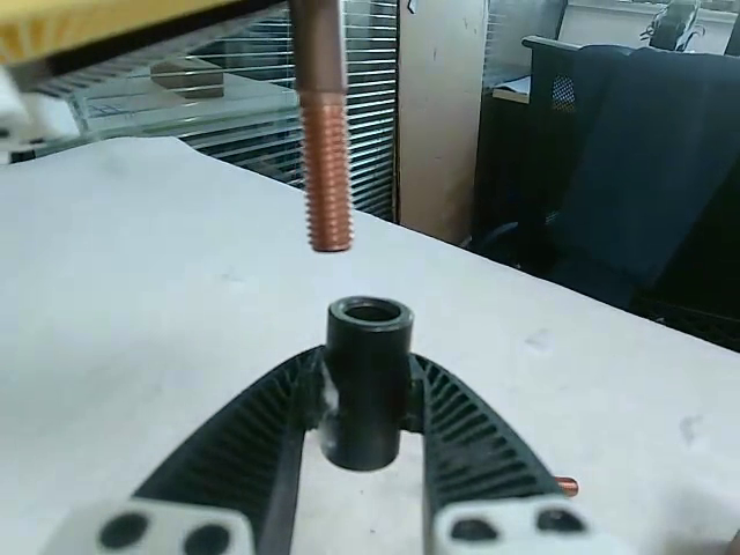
Before I pick it up, is the black sleeve at column 368, row 375 wider than 0.046 m? (yes/no)

No

Looking at this picture, how long is the black sleeve at column 368, row 375? I need it in metres.

0.041

What's the z-distance of the black sleeve at column 368, row 375 from the camera? I need it in metres.

0.115

